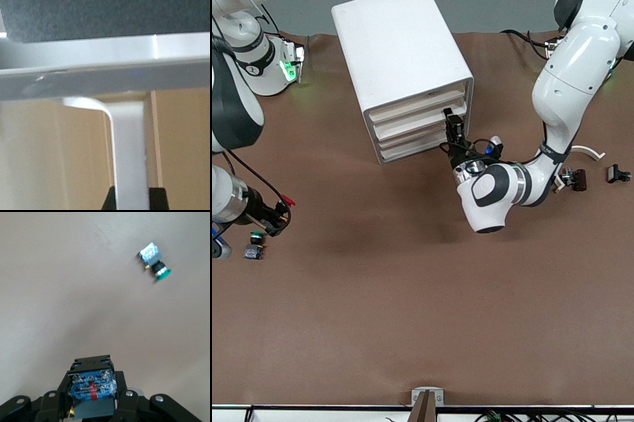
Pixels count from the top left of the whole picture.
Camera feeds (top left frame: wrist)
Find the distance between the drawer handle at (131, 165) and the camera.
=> About 5.3 inches.
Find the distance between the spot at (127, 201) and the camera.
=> About 5.4 inches.
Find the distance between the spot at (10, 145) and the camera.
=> About 6.9 inches.
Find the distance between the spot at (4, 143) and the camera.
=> About 6.7 inches.
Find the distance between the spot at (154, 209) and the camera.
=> About 5.6 inches.
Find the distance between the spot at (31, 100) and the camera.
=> About 5.7 inches.
